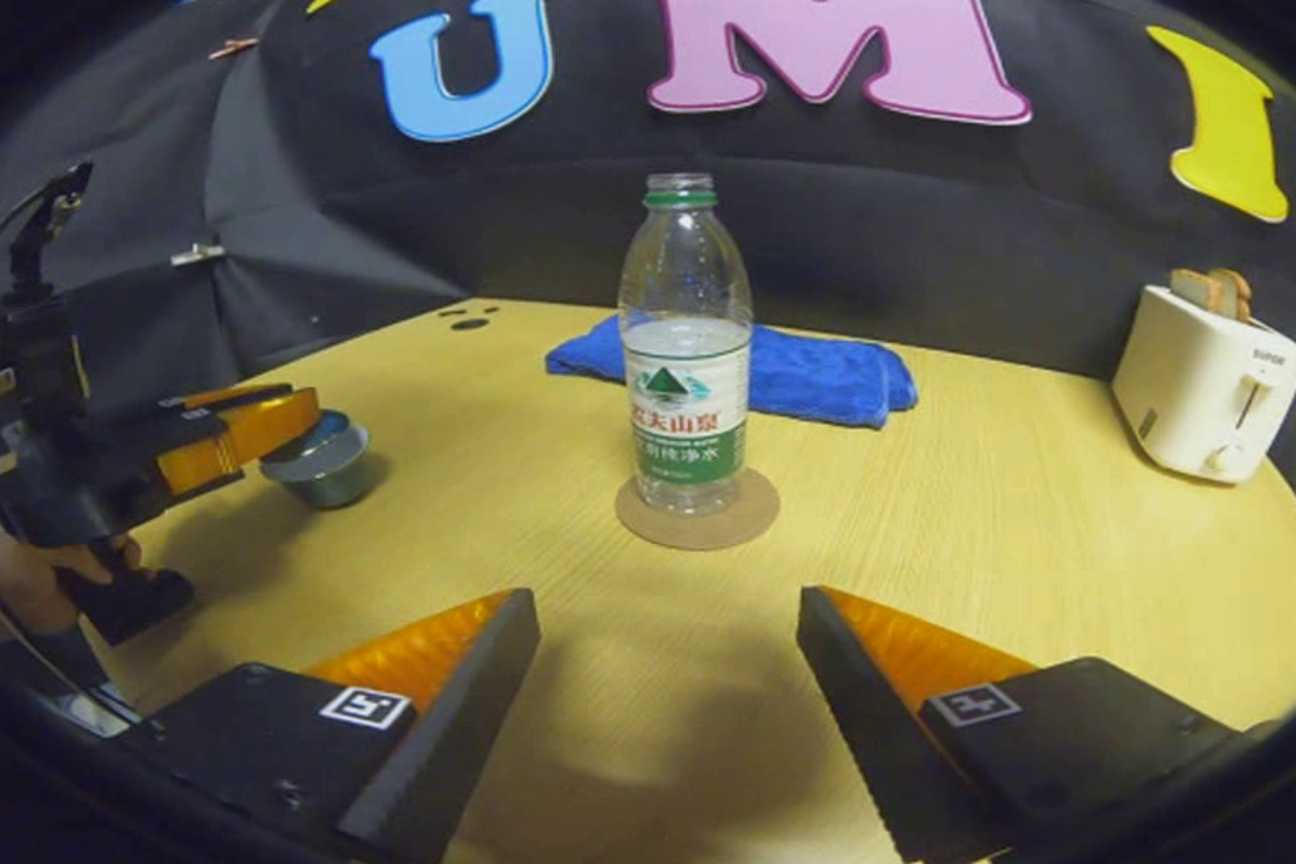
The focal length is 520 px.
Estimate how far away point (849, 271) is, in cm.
50.2
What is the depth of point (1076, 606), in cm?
18.7
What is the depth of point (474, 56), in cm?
45.5
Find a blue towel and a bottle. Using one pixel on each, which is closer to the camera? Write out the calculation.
Blue towel: pixel (806, 386), depth: about 39.8 cm
Bottle: pixel (683, 271), depth: about 22.4 cm
Comparison: 22.4 < 39.8
Answer: bottle
